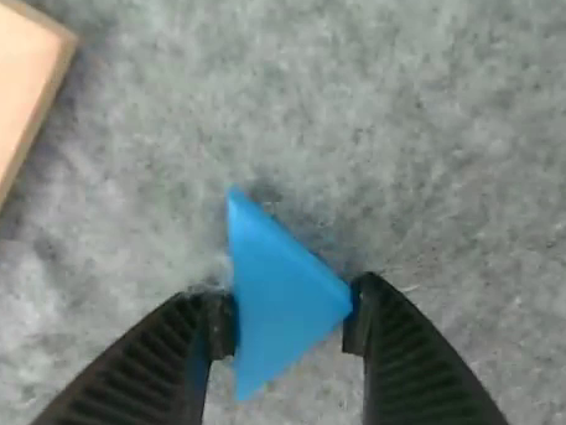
### How much distance separates the camera from the small blue triangle at (278, 283)? Use inches.
About 4.4 inches.

### What's farther from the viewpoint: the spot at pixel (296, 83) or the spot at pixel (296, 404)?
The spot at pixel (296, 404).

### How far into the scene is the spot at pixel (97, 113), counting from the camera? Use inches.
About 4.1 inches.

### Distance of the spot at pixel (300, 254) from the lens? Use inches.
About 4.3 inches.

### What distance separates the spot at pixel (170, 91) from the camera? Use inches.
About 4.1 inches.

